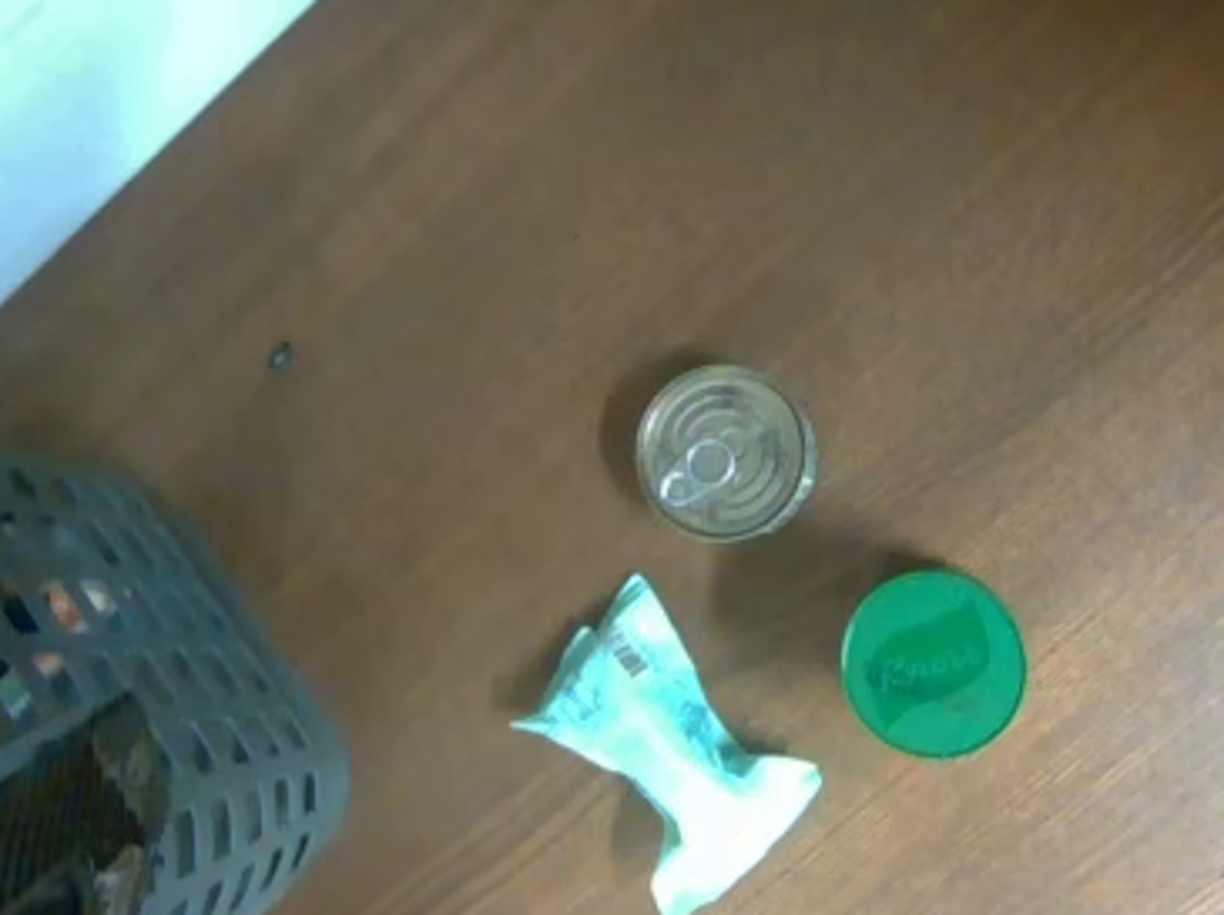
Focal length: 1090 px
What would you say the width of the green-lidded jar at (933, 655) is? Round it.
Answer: 6 centimetres
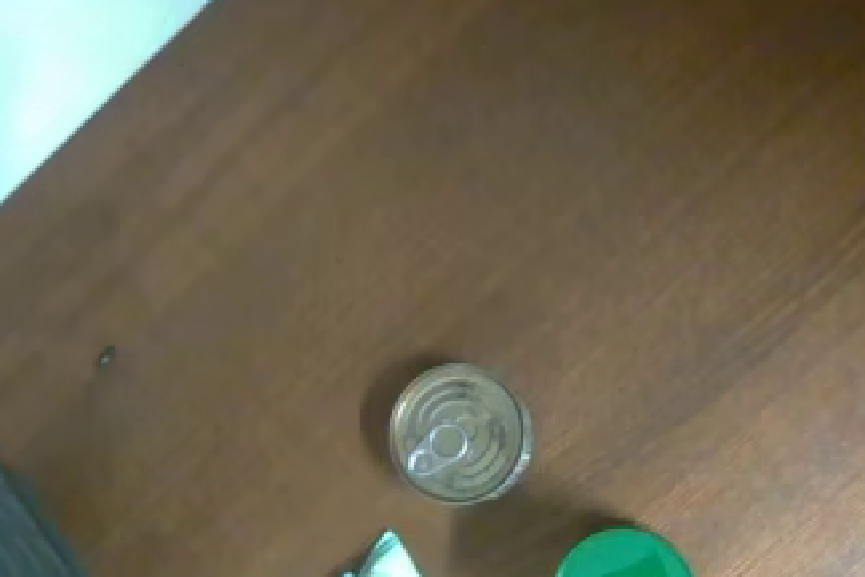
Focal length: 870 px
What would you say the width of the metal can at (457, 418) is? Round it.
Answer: 8 centimetres
